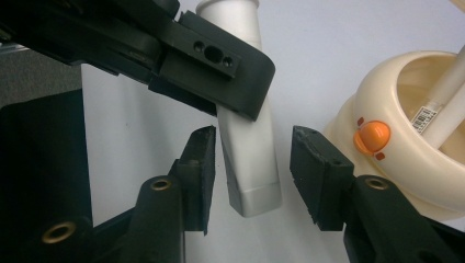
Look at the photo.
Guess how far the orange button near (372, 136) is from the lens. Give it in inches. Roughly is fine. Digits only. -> 5
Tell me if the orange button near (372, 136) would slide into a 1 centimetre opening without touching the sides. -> No
